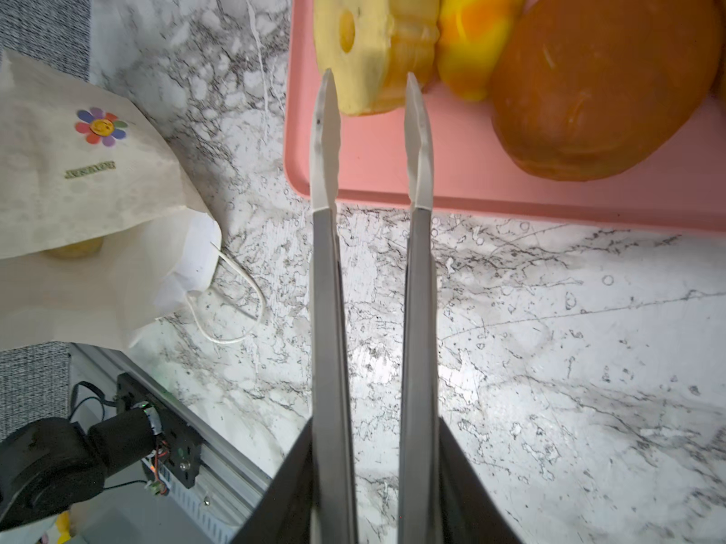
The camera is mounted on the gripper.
the surface at (45, 204) distance from the surface at (427, 478): 0.362 m.
camera depth of the surface at (650, 61): 0.117 m.
camera proximity the surface at (25, 323) vs the surface at (427, 478): The surface at (427, 478).
the surface at (25, 323) to the surface at (159, 413) straight line: 0.196 m.
the surface at (159, 413) depth (from camera): 0.433 m.
the surface at (45, 204) distance to camera: 0.273 m.
